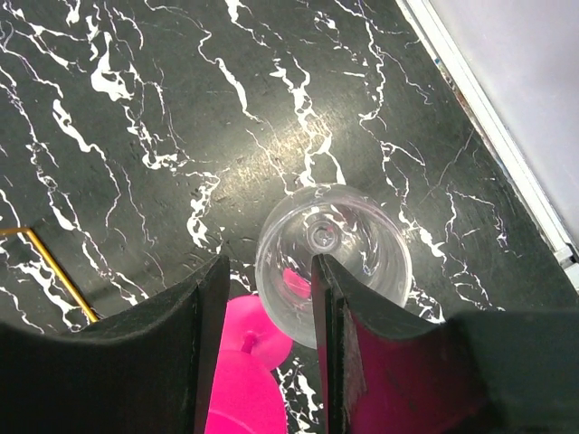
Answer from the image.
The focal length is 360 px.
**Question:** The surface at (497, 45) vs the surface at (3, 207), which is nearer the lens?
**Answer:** the surface at (497, 45)

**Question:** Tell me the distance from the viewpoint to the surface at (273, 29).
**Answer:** 29.2 cm

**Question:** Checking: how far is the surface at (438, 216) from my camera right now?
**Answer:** 30.2 cm

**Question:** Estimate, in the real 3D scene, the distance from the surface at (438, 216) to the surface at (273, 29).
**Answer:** 20.9 cm

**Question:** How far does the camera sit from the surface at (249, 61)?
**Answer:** 29.6 cm

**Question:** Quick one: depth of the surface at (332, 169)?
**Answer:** 30.2 cm

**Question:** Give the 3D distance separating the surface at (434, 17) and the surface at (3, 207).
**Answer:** 41.3 cm

